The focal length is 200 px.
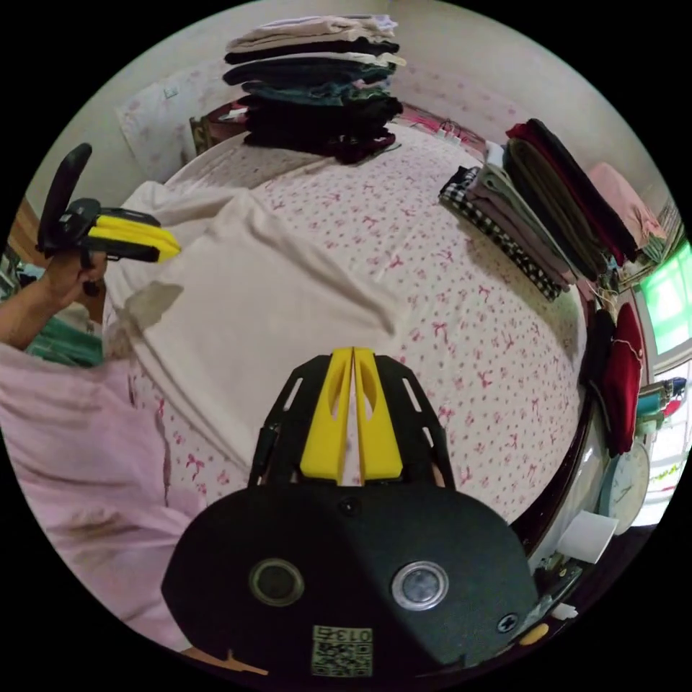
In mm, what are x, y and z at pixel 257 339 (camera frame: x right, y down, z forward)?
(-112, -16, 237)

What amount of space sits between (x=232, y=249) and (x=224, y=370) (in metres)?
0.193

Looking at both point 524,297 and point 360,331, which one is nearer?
point 360,331

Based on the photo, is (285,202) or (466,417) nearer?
(466,417)

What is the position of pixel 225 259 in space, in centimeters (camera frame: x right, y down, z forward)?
(-18.7, -14.3, 26.1)

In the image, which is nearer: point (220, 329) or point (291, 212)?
point (220, 329)

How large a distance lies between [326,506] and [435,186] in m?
0.621

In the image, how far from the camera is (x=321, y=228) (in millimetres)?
301

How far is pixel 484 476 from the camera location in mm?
230

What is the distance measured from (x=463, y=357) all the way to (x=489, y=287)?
167 millimetres

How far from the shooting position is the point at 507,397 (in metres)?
0.265

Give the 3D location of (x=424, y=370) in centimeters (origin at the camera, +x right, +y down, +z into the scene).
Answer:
(10.4, 2.6, 26.0)

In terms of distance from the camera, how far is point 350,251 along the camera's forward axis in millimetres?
295

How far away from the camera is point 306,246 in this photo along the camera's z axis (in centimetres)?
28.2

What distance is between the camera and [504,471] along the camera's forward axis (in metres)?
0.234

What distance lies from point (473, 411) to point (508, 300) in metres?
0.240

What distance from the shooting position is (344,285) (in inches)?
10.57

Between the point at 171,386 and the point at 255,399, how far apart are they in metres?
0.123

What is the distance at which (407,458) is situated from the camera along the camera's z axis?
0.062 metres

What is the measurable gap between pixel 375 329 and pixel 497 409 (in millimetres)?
232

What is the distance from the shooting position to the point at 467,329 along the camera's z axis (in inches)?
11.22
